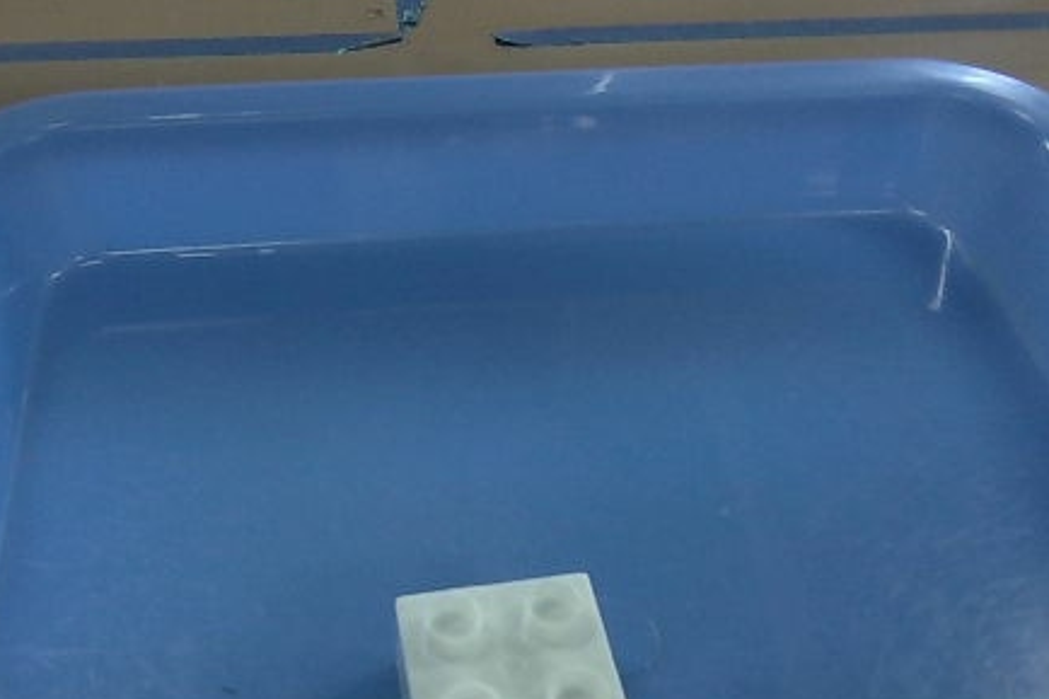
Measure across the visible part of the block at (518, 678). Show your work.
Real size ≈ 3.2 cm
Endpoints: (404, 693), (615, 667)
Apparent size = √((615 - 404)² + (693 - 667)²) = 213 px
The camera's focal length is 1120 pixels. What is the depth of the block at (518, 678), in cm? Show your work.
Depth = focal length × real size / apparent size = 1120 × 3.2 / 213 = 16.8 cm
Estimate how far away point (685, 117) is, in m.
0.263
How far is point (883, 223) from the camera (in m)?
0.279
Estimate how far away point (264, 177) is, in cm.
25.9
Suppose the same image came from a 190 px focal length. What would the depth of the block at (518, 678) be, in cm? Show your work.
Depth = focal length × real size / apparent size = 190 × 3.2 / 213 = 2.9 cm
